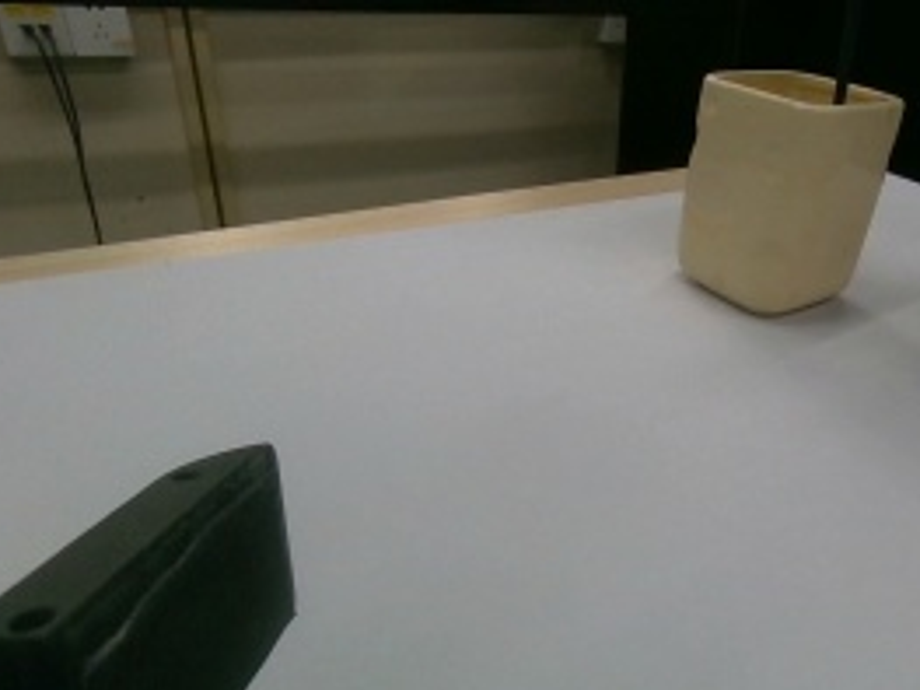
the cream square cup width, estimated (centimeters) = 9.9
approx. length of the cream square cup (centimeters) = 14.1
